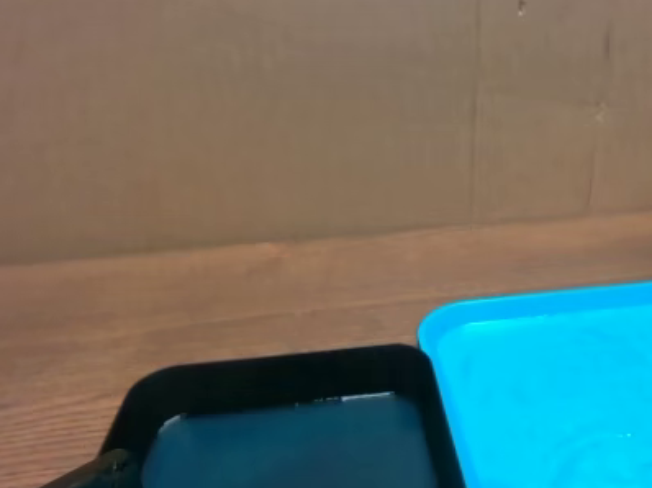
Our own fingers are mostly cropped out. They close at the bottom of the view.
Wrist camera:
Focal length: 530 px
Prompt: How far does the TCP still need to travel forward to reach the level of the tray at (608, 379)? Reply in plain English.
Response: Along the gripper's pointing direction, the tray at (608, 379) lies ahead of the fingertips by 23.8 centimetres.

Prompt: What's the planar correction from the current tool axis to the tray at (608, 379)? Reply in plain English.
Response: To line the gripper up with the tray at (608, 379) in its own frame, it should move 14.6 centimetres right and 14.8 centimetres down.

